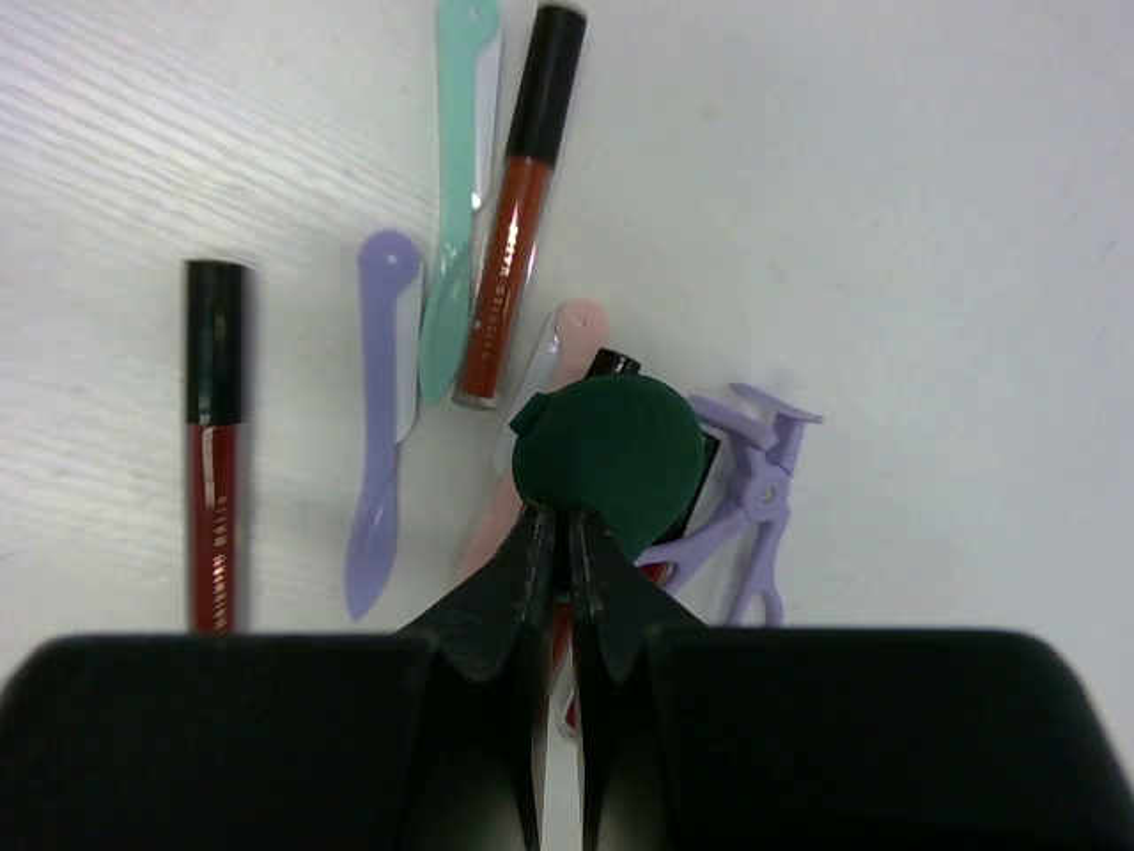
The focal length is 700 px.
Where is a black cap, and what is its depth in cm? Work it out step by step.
Position in the image: (557, 34)
Endpoints: (523, 78), (572, 89)
Size in pixels = sqrt((572 - 523)^2 + (89 - 78)^2) = 50 px
Actual size: about 1.3 cm
Depth = focal length * actual size / size in pixels = 700 * 1.3 / 50 = 18.2 cm
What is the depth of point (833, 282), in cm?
21.9
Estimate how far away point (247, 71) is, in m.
0.161
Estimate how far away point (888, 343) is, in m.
0.229
